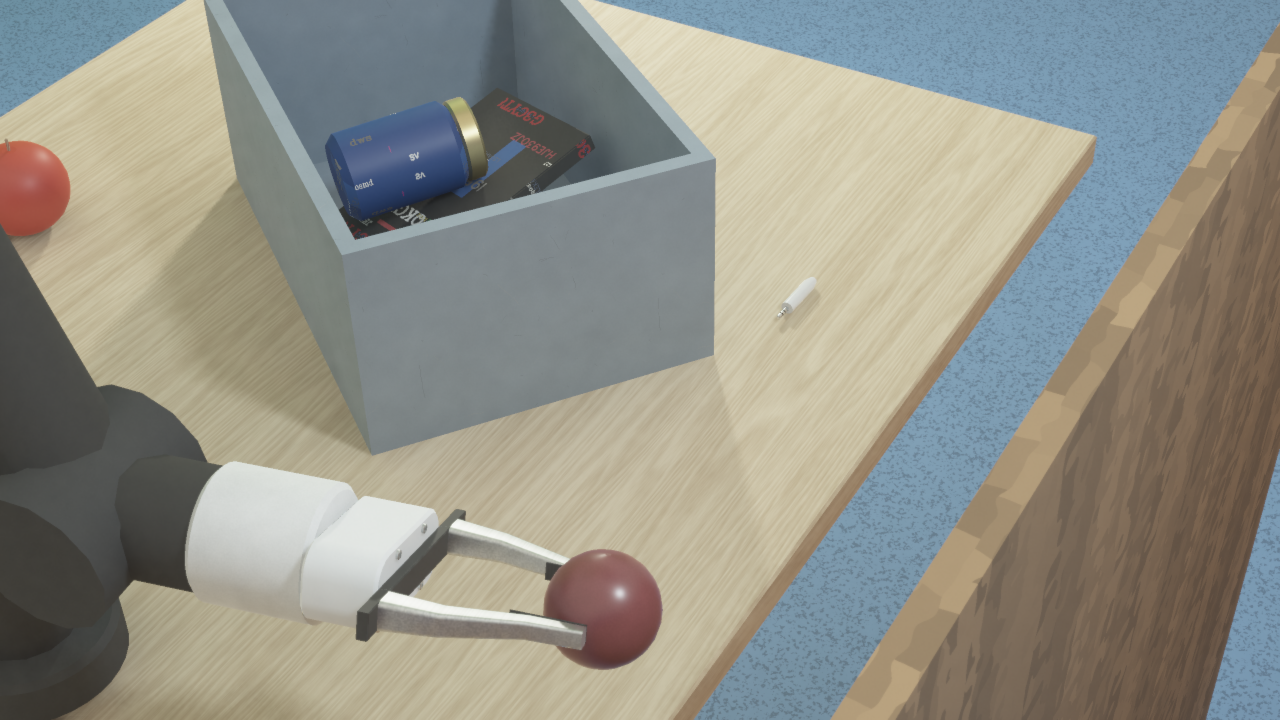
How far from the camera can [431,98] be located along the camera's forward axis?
154.5 centimetres

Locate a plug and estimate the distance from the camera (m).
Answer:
(797, 296), 1.372 m

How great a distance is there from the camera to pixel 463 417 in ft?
4.166

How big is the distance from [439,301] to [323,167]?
37.6 centimetres

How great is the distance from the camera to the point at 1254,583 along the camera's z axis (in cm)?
211.7

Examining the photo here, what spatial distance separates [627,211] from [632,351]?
121 mm

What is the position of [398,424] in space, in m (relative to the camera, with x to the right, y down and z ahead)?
(-0.165, 0.044, 1.249)

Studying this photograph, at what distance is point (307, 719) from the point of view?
1078mm

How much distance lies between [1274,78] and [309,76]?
794mm

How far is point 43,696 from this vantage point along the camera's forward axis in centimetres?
106.3

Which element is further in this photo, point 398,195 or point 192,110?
point 192,110

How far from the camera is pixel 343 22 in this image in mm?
1470

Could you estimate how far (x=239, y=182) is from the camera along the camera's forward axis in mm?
1519

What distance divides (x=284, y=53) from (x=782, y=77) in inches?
17.59

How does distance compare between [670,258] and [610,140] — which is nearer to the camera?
[670,258]

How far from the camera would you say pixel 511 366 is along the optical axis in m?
1.261

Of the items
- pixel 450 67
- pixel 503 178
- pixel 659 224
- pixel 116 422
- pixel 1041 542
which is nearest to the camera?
pixel 1041 542

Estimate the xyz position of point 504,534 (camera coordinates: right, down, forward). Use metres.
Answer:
(-0.068, 0.088, 0.924)
